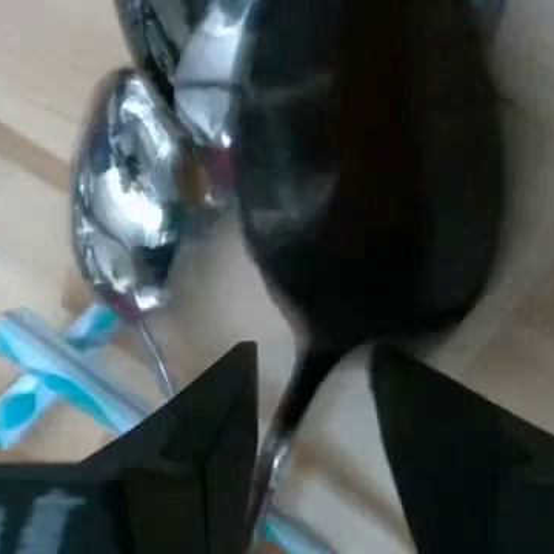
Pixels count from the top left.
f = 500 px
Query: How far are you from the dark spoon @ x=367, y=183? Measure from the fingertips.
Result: Approx. 4.5 cm
